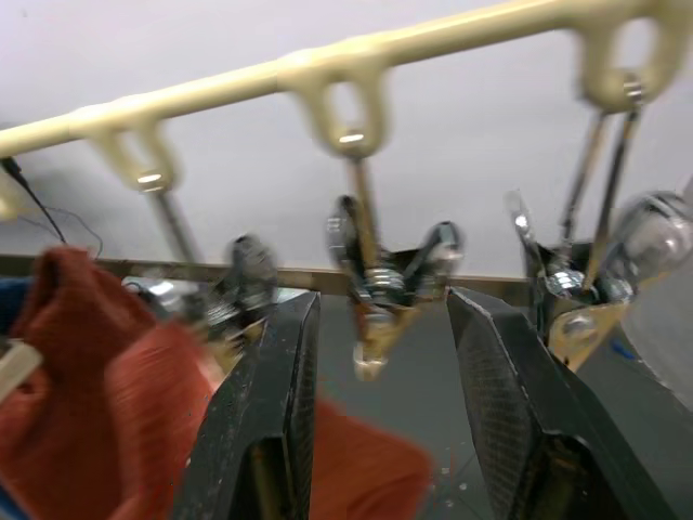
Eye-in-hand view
How far away does pixel (552, 442) sit from the point where this was shot?
Answer: 6.0 cm
Nearer to camera: pixel (257, 379), or pixel (109, 155)?
Answer: Pixel (257, 379)
Say which is nearer to the lens: pixel (283, 417) or pixel (29, 421).
Answer: Pixel (283, 417)
Compute the depth difference, pixel (47, 361) minus pixel (264, 411).
Answer: 7.4 cm
Estimate the true distance between pixel (283, 417) and pixel (109, 155).
Answer: 11.9 cm
how far is pixel (47, 361) from pixel (552, 442) in real life
Answer: 14.9 cm
Between pixel (257, 379) and pixel (29, 421), how far is it?
Answer: 11.7 cm
